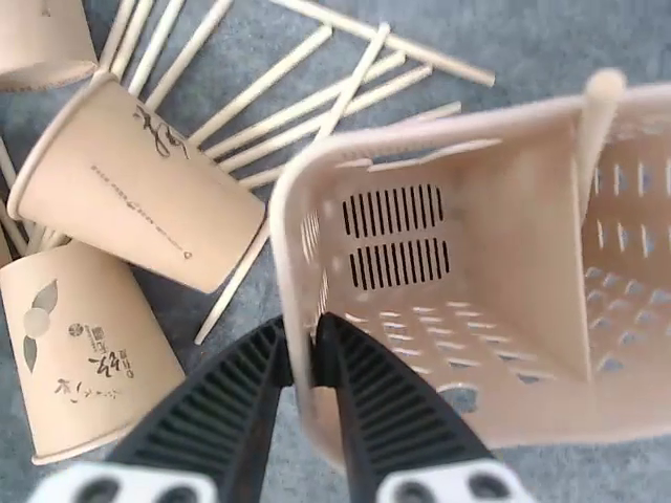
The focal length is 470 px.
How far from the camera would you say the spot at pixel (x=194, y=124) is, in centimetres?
Approx. 25.7 centimetres
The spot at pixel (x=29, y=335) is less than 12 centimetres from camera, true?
No
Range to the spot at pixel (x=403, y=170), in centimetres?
Approx. 24.1 centimetres
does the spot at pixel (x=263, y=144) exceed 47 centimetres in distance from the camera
No
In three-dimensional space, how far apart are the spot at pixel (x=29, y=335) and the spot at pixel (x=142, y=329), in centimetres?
Approx. 4.6 centimetres
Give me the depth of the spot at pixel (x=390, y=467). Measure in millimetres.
Approx. 81 millimetres
